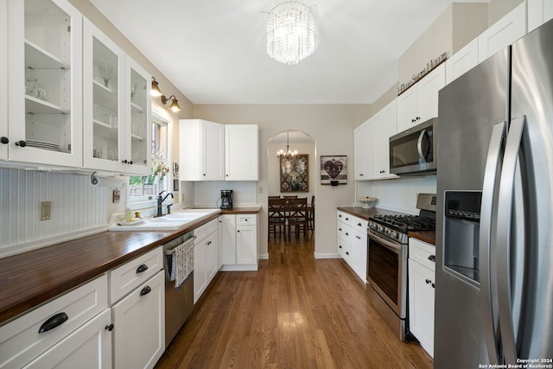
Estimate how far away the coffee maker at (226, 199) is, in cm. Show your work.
Edges: (226, 189), (226, 209)
Actual span: about 33.1 cm
Span in pixels = 209 - 189 = 20 px
Focal length: about 220 px
Depth = focal length * actual span / span in pixels = 220 * 33.1 / 20 = 364.1 cm
